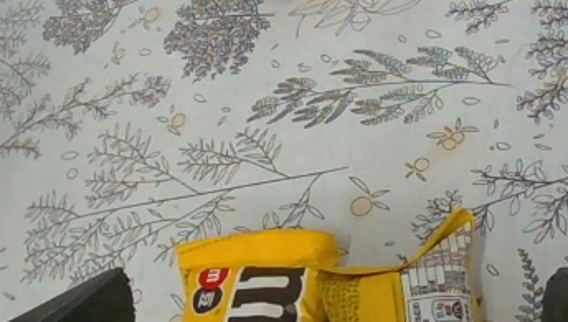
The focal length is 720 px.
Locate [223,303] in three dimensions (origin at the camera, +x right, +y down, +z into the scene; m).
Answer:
(-0.021, 0.051, 0.254)

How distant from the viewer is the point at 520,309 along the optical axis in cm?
22.5

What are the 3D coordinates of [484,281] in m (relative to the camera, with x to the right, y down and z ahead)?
(0.068, 0.041, 0.235)

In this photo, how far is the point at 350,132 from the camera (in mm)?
286

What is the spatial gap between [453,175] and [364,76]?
2.45 inches

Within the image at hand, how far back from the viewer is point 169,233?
1.015 ft

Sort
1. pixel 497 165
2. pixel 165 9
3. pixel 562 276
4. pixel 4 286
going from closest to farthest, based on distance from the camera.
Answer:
pixel 562 276 < pixel 497 165 < pixel 4 286 < pixel 165 9

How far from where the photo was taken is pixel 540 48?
0.859 feet

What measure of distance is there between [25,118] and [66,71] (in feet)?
0.107

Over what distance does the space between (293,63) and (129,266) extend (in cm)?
11.3

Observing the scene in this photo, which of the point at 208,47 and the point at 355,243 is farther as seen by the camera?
the point at 208,47

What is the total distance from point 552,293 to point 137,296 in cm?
20.3

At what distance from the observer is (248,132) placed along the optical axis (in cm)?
31.1

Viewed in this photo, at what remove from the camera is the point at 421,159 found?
0.873ft

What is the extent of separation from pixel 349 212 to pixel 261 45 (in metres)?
0.099

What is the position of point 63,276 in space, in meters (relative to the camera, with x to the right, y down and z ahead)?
(-0.099, 0.052, 0.327)

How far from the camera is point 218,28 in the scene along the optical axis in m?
0.348

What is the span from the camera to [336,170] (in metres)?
0.282

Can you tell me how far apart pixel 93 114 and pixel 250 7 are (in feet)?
0.313

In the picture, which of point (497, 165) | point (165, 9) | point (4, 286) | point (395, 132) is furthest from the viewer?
point (165, 9)

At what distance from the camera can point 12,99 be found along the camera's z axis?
1.318ft

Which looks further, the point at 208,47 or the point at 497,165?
the point at 208,47

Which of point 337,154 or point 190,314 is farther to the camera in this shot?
point 337,154
